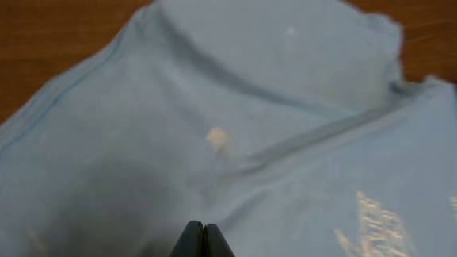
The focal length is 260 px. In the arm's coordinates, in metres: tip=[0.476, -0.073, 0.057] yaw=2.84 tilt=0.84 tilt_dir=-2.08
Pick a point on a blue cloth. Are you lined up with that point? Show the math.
Blue cloth: at (267, 119)
Where the gripper would land if it went straight down: (178, 236)
Offset right in the image ≈ 0.062 m
Offset up in the image ≈ 0.082 m
Image right, in the arm's axes = (cos(yaw), sin(yaw)) = (cos(2.84), sin(2.84)) = (-0.955, 0.297)
Image up, in the arm's axes = (-sin(yaw), cos(yaw)) = (-0.297, -0.955)
Move = offset right × image right + offset up × image up = 0.062 × (-0.955, 0.297) + 0.082 × (-0.297, -0.955) = (-0.084, -0.060) m
Target = tip + move = (0.476, -0.073) + (-0.084, -0.060) = (0.392, -0.133) m
Length of the move = √((-0.084)² + (-0.060)²) = 0.103 m
Lined up (within 0.02 m)? 0.103 ≥ 0.02, so no
